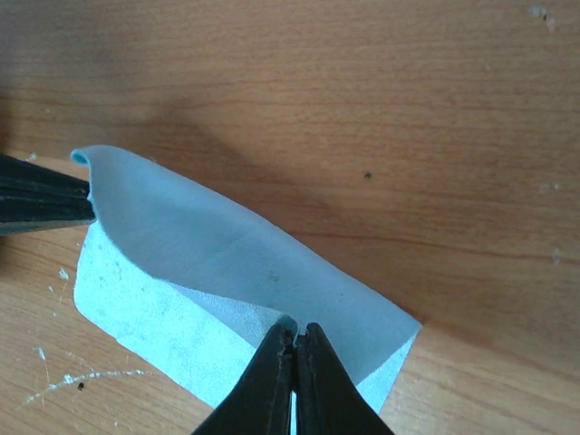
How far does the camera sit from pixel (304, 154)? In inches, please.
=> 4.8
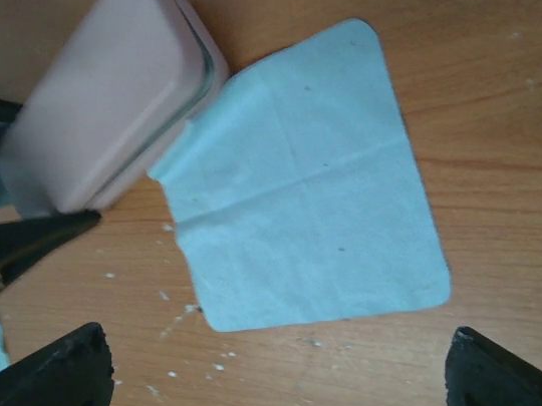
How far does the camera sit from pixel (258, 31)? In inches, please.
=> 7.6
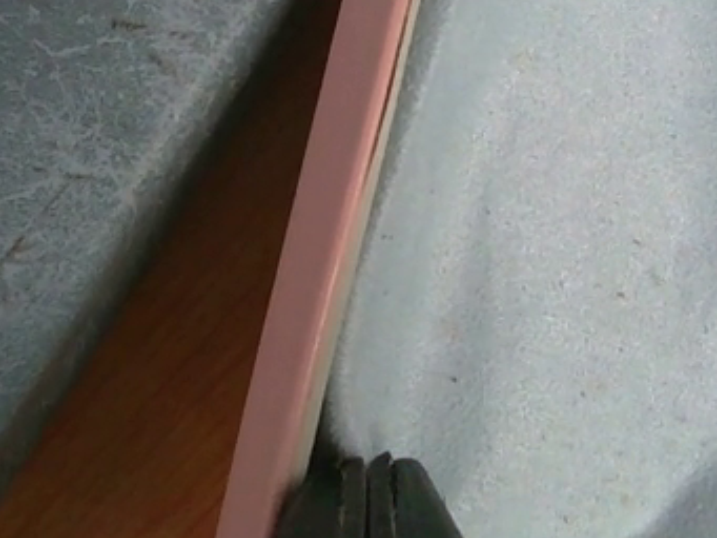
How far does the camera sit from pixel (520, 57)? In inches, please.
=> 4.1
